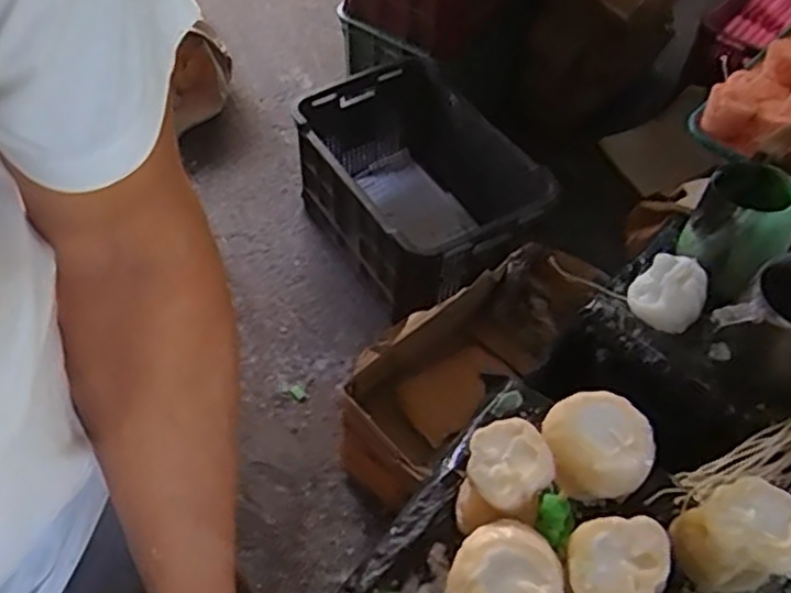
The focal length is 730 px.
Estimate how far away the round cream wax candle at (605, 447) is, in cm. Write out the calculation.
Edge pixels: (541, 432), (653, 432)
Real span ≈ 9.1 cm
Span in the image = 653 - 541 = 112 px
Distance from the camera = focal length · real span / span in the image = 730 · 9.1 / 112 = 59.3 cm
